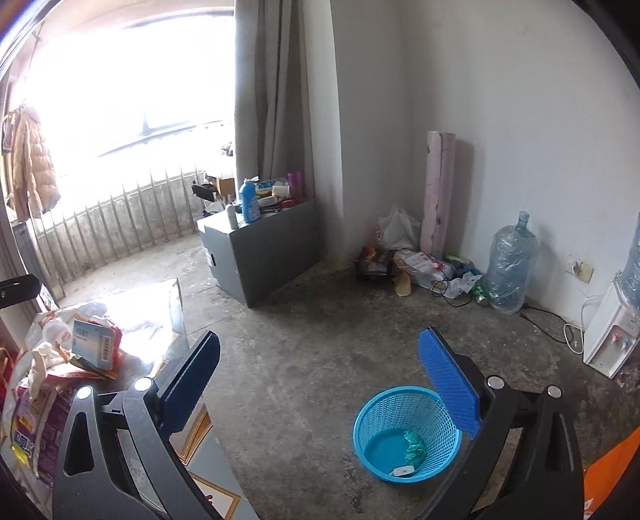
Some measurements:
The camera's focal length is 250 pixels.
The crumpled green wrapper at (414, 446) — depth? 51.3 centimeters
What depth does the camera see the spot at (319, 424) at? 66.0 centimeters
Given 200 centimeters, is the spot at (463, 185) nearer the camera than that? Yep
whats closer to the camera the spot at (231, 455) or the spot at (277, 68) The spot at (231, 455)
